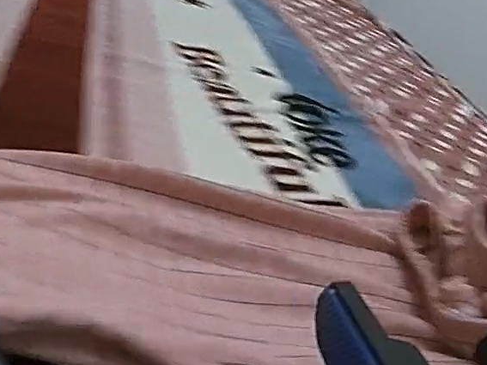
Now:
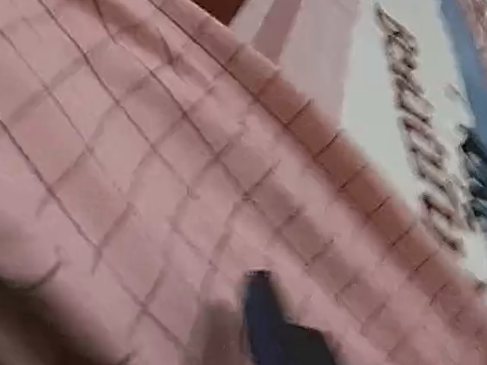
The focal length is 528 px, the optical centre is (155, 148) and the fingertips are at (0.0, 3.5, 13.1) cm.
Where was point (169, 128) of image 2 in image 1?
[92, 230]
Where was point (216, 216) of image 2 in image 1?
[139, 260]
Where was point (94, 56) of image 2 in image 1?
[37, 220]
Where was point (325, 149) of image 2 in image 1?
[182, 191]
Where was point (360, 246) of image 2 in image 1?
[229, 230]
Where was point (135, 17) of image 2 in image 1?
[45, 188]
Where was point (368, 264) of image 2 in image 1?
[238, 237]
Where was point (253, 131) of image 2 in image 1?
[134, 205]
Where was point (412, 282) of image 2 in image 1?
[274, 230]
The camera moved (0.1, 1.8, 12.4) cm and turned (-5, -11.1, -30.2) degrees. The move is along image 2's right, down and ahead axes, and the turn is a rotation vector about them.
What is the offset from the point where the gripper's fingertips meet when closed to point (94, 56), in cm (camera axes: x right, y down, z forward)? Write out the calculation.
Match in image 1: (37, 220)
Lens distortion: small
With the camera's turn undone = (37, 220) rotated by (5, 11.1, 30.2) degrees = (129, 133)
Disparity in y = 133 - 56 = 77 px
Pixels from centre = 133 - 148 = -15 px
Depth = (focal length * move down - pixels from centre * move ahead) / disparity = (528 * 1.8 - (-15) * 12.4) / 77 = (950.4 - (-186)) / 77 = 1136.4 / 77 = 14.8 cm
Right of the camera = (x - centre x) * depth / focal length = (94 - 155) * 14.8 / 528 = -1.7 cm
Down from the camera = (y - centre y) * depth / focal length = (56 - 148) * 14.8 / 528 = -2.6 cm
From the fingertips = (right, down, depth) - fingertips = (-1.7, -2.6, 14.8) - (0.0, 3.5, 13.1) = (-1.7, -6.1, 1.7) cm
Between the fingers? no
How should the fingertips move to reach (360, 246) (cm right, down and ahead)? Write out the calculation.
Match in image 1: (229, 230)
Lens distortion: too large to triangulate
Depth by eye ≈ 17.9 cm
Right of the camera ≈ 7.4 cm
Down from the camera ≈ 3.6 cm
From the fingertips = (right, down, depth) - fingertips = (7.4, 3.6, 17.9) - (0.0, 3.5, 13.1) = (7.4, 0.1, 4.8) cm
Between the fingers? no
